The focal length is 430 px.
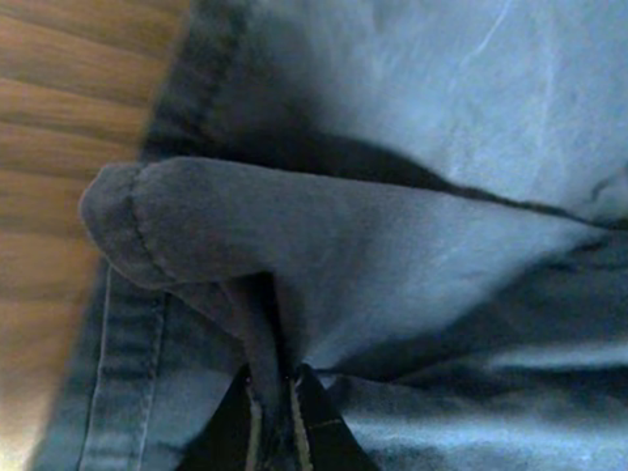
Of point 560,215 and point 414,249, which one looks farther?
point 560,215

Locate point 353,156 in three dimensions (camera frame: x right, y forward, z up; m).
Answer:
(0.012, 0.129, 0.024)

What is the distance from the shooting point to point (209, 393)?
11.0 centimetres

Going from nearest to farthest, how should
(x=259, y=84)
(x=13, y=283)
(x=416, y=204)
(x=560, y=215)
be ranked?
(x=13, y=283)
(x=259, y=84)
(x=416, y=204)
(x=560, y=215)

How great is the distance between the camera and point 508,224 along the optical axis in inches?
6.03

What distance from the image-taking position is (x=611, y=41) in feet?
0.560

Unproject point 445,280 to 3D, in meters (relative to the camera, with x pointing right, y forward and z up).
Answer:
(0.043, 0.145, -0.015)

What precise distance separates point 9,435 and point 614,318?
21.0 centimetres

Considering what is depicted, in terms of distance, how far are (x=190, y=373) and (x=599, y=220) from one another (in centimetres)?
16.4

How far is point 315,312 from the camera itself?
124 mm

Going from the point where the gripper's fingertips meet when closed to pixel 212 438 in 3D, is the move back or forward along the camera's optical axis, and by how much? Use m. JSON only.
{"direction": "back", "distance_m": 0.034}

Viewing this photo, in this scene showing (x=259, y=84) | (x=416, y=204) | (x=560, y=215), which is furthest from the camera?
(x=560, y=215)

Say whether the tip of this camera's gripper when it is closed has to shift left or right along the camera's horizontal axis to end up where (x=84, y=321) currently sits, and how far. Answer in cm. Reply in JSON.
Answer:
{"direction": "left", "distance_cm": 4.5}

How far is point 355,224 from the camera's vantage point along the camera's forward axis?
0.411 ft

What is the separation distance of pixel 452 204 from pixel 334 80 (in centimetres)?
5.5

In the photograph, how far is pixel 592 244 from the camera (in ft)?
0.572

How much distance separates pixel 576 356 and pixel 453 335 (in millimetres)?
61

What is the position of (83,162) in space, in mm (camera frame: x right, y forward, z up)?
(-53, 93, 17)

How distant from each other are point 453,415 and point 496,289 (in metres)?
0.046

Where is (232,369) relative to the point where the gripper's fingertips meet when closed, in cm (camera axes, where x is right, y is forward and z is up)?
(-1.3, 1.7, -0.2)

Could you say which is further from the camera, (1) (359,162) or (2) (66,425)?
(1) (359,162)

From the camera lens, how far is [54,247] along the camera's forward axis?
92 millimetres

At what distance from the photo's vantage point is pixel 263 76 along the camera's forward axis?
0.372ft

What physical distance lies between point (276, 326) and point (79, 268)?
52 mm

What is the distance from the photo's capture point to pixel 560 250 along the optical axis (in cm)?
16.8

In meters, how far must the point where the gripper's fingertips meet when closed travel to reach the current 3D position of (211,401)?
0.025

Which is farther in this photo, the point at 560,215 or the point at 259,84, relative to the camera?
the point at 560,215
